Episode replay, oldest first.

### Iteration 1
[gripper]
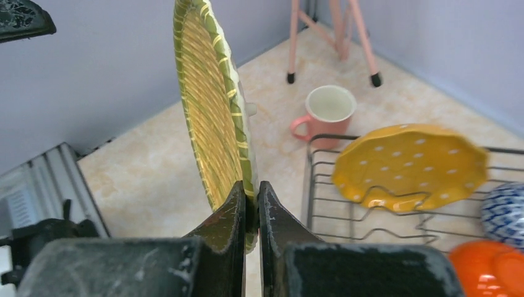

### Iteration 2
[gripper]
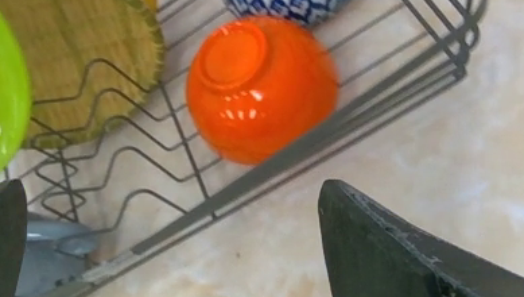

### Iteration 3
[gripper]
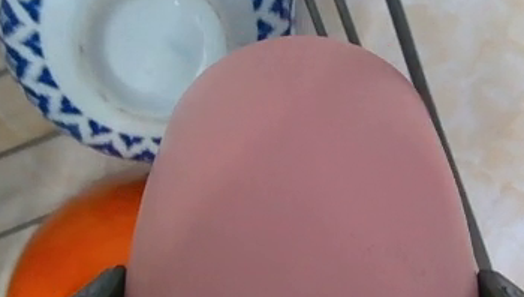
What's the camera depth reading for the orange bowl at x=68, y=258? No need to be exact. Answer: 0.23 m
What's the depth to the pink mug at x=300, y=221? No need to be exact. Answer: 0.11 m
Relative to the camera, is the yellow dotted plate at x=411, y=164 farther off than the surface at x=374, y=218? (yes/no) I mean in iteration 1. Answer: No
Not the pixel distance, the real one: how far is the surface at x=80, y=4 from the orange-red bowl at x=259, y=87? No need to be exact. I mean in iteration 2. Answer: 0.14 m
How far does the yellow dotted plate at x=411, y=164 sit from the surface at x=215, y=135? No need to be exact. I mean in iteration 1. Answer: 0.29 m
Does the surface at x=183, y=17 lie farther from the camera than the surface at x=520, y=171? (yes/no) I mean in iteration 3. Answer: No
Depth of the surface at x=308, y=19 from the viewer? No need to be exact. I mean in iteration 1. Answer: 0.55 m
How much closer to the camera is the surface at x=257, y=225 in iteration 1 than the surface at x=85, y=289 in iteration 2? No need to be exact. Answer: 0.32 m
